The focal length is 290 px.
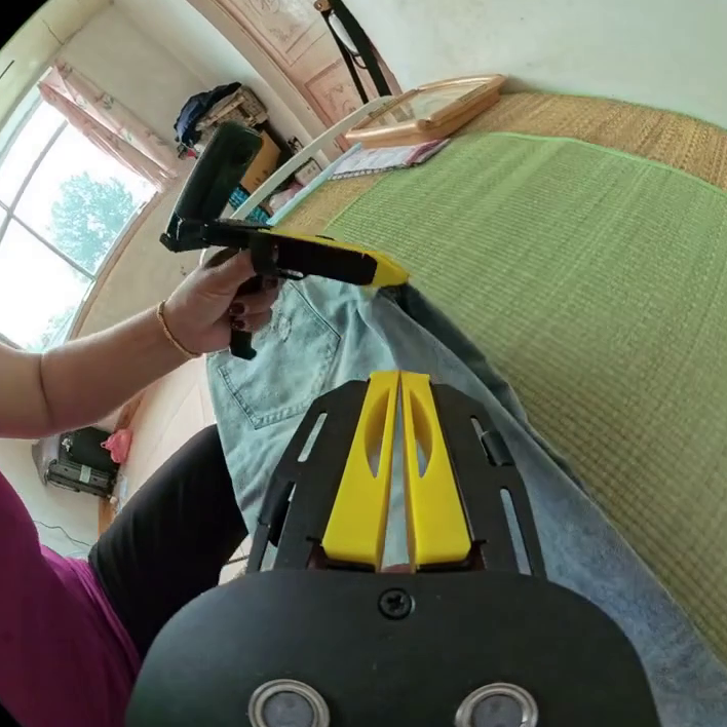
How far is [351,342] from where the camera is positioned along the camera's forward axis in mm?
368

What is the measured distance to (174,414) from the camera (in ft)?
7.122

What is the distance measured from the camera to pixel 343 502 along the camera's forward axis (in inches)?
2.67

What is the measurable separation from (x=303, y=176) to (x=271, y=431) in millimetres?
2318

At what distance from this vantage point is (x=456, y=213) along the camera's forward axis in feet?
1.346

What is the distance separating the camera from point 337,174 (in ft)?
2.510

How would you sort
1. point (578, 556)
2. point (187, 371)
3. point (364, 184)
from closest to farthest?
point (578, 556) → point (364, 184) → point (187, 371)

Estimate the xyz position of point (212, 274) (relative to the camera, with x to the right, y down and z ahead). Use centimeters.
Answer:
(-11.8, -6.9, 20.3)

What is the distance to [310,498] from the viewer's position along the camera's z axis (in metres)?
0.069

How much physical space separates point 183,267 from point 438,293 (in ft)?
10.441

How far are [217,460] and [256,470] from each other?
0.108 metres

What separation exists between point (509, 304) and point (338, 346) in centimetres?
21.8

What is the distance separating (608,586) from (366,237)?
0.582 metres

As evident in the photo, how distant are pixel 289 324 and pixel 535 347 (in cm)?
35.0

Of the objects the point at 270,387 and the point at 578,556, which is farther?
the point at 270,387

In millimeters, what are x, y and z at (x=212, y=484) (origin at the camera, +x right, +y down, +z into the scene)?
(-234, 176, 382)

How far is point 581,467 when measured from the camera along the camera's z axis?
179 mm

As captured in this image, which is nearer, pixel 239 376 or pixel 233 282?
pixel 233 282

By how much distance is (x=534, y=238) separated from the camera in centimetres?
30.7

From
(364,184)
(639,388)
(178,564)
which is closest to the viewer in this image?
(639,388)

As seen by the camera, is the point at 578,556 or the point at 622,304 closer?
the point at 578,556

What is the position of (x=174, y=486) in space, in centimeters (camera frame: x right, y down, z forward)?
(-30.0, 18.2, 37.2)

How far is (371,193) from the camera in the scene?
59.9 centimetres
